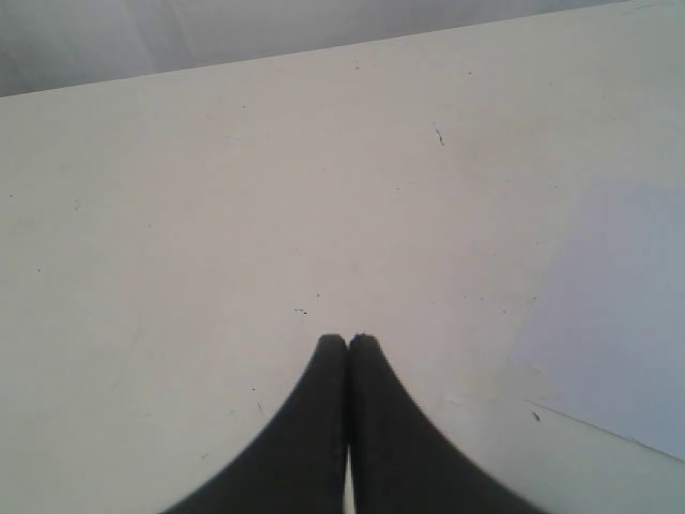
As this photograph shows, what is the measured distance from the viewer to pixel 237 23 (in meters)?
0.731

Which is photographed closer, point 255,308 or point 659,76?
point 255,308

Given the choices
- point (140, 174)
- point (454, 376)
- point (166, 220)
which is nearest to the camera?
point (454, 376)

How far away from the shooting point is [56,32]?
727 mm

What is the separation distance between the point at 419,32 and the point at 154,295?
0.554m

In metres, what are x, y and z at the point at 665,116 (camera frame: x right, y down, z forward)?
(0.279, -0.100, 0.457)

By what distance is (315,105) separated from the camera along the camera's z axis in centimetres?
56.6

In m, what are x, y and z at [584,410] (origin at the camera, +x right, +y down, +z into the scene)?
(0.119, 0.086, 0.259)

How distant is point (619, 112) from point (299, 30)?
445 mm

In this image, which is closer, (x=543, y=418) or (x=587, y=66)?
(x=543, y=418)

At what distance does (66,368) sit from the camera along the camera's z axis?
0.329 meters

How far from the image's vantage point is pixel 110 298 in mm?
373

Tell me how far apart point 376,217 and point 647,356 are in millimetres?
198

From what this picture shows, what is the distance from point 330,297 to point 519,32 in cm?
46.0

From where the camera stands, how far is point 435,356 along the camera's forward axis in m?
0.296

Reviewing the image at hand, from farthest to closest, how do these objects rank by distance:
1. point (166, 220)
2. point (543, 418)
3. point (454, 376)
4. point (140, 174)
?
point (140, 174) > point (166, 220) > point (454, 376) > point (543, 418)

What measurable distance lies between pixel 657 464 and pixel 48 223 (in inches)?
18.39

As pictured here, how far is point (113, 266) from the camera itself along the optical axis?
0.402 metres

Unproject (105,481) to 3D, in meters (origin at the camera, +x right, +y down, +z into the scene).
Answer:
(-0.119, 0.125, 0.269)

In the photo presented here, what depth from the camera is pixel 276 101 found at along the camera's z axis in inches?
23.10

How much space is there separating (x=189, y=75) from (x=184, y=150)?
0.196 m

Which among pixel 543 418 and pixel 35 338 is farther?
pixel 35 338

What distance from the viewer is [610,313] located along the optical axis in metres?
0.303
